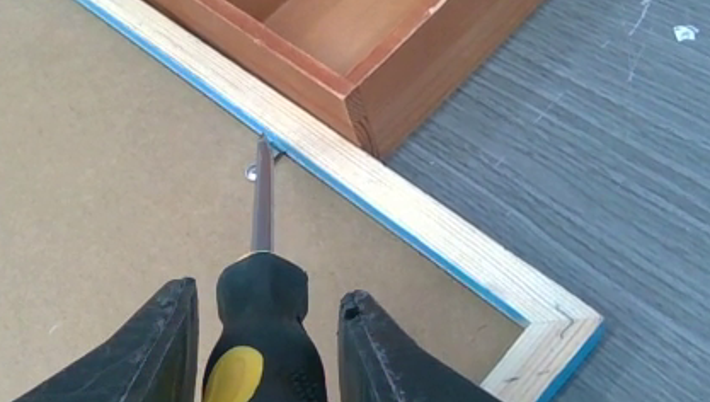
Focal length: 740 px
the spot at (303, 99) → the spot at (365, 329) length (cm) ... 15.5
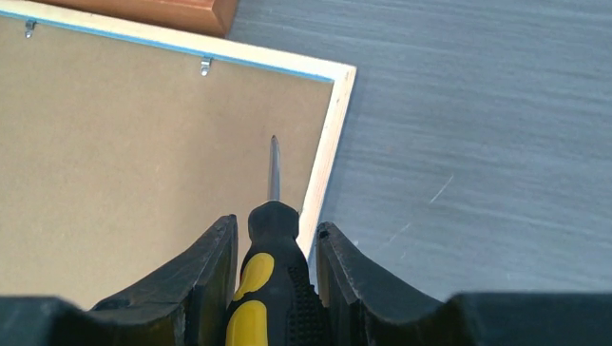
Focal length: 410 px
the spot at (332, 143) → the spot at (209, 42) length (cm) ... 13.8
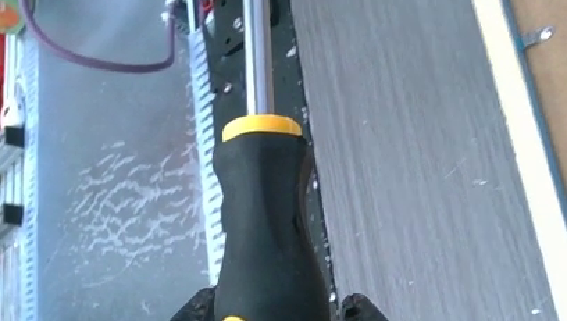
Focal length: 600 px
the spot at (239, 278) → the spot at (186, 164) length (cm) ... 44.3
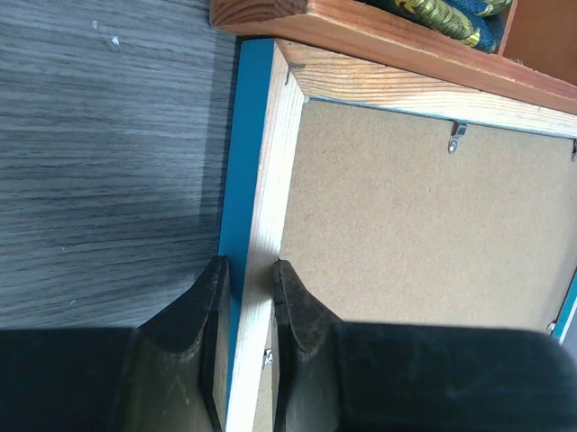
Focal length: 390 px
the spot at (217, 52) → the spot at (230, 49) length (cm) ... 0.5
